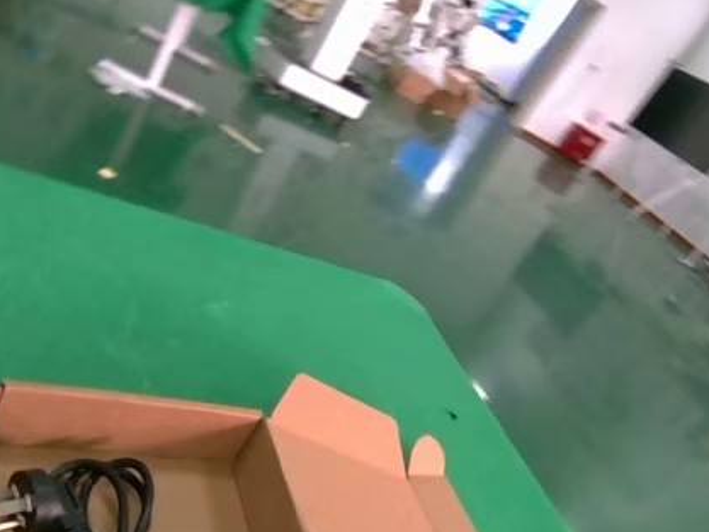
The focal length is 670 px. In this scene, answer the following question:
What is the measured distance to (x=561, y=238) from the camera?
508.8cm

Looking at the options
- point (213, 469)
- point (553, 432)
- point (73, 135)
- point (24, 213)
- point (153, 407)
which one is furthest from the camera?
point (73, 135)

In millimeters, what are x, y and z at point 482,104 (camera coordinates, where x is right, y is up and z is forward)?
(1373, 1736, 7303)

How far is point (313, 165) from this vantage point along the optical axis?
4017mm

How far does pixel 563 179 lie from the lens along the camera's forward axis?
22.323 ft

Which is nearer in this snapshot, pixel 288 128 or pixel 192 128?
pixel 192 128

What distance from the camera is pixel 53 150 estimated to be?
8.805 ft

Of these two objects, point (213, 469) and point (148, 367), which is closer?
point (213, 469)

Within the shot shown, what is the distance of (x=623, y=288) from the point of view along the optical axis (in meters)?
4.77

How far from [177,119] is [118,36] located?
45.07 inches

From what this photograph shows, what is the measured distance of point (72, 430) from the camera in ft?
1.37

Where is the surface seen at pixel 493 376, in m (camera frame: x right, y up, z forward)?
(0.576, -0.459, 2.751)

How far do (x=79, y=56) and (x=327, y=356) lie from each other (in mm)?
3570

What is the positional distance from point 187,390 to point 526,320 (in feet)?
10.26

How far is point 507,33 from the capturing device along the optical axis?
7.01 meters

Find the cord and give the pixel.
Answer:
[73, 500]

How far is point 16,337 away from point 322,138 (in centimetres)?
416.1

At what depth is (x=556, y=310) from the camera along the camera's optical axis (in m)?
3.82
